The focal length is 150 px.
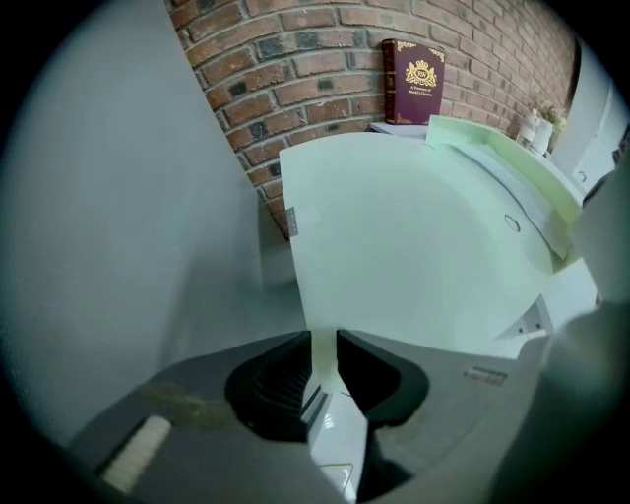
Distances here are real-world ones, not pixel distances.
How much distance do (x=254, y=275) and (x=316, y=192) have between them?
0.631ft

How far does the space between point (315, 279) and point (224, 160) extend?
0.269m

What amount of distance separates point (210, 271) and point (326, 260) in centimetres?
13.4

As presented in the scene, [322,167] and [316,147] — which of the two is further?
[316,147]

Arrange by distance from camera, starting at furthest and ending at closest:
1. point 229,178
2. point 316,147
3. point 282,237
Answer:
1. point 282,237
2. point 229,178
3. point 316,147

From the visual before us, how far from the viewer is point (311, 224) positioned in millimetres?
143

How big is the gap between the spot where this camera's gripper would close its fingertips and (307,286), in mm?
35

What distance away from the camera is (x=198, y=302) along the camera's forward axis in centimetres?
11.9

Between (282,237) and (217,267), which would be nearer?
(217,267)

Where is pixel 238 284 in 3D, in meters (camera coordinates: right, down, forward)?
(-0.119, 0.044, 0.202)

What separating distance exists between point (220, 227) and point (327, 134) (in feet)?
1.132

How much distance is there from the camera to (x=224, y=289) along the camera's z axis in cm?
16.8

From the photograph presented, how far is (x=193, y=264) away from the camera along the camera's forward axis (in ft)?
0.411

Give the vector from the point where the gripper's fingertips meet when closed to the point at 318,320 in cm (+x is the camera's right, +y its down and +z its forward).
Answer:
(-0.9, 0.0, 0.6)

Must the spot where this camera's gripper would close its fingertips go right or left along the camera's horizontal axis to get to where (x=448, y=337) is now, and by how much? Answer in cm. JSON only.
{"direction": "right", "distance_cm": 11.6}

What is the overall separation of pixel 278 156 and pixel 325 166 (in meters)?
0.271

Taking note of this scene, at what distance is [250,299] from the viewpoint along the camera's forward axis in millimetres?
223

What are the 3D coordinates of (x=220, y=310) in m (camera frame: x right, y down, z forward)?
(-0.115, 0.065, 0.150)

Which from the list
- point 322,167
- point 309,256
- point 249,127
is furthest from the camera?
point 249,127

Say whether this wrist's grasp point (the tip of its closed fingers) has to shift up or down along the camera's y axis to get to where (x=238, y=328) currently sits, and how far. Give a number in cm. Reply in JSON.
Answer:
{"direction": "down", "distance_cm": 4.4}

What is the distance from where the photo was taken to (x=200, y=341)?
106 mm

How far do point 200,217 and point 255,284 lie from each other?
0.149 m

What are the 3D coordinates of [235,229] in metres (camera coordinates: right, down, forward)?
(-0.140, -0.043, 0.228)

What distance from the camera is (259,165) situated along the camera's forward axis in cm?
34.9

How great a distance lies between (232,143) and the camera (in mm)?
282

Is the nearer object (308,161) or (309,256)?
(309,256)

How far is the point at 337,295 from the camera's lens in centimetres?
12.4
